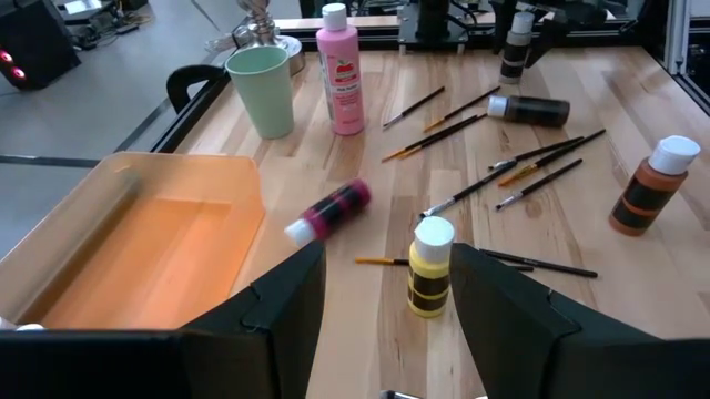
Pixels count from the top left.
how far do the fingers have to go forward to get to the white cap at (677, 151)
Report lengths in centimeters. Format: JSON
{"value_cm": 19.0}
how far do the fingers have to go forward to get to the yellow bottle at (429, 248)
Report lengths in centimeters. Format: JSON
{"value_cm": 12.4}
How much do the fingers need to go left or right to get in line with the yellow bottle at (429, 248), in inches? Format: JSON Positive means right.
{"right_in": 1.5}
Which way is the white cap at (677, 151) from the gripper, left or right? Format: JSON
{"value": "right"}
